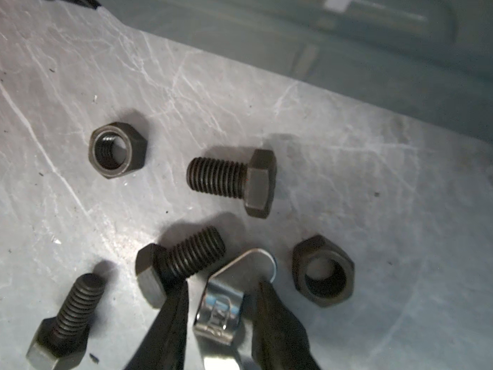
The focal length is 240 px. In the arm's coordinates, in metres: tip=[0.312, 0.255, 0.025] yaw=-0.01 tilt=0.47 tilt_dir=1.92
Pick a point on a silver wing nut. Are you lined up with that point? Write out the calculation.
Silver wing nut: pixel (221, 315)
Going straight down, the gripper lands at: (219, 292)
Gap right in the image ≈ 0.001 m
Gap up in the image ≈ -0.007 m
Image right, in the arm's axes = (cos(yaw), sin(yaw)) = (cos(-0.01), sin(-0.01)) = (1.000, -0.010)
Image up, in the arm's axes = (-sin(yaw), cos(yaw)) = (0.010, 1.000)
Move = gap right × image right + gap up × image up = 0.001 × (1.000, -0.010) + (-0.007) × (0.010, 1.000) = (0.001, -0.007) m
Goal = tip + move = (0.312, 0.255) + (0.001, -0.007) = (0.313, 0.248) m
Distance to move = √(0.001² + (-0.007)²) = 0.007 m
Lined up (within 0.02 m)? 0.007 < 0.02, so yes
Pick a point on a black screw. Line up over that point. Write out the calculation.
Black screw: pixel (180, 264)
Going straight down, the gripper lands at: (219, 292)
Gap right in the image ≈ -0.015 m
Gap up in the image ≈ 0.011 m
Image right, in the arm's axes = (cos(yaw), sin(yaw)) = (cos(-0.01), sin(-0.01)) = (1.000, -0.010)
Image up, in the arm's axes = (-sin(yaw), cos(yaw)) = (0.010, 1.000)
Move = gap right × image right + gap up × image up = -0.015 × (1.000, -0.010) + 0.011 × (0.010, 1.000) = (-0.015, 0.011) m
Goal = tip + move = (0.312, 0.255) + (-0.015, 0.011) = (0.297, 0.266) m
Distance to move = √((-0.015)² + 0.011²) = 0.019 m
Lined up before the move (within 0.02 m)? 0.019 < 0.02, so yes
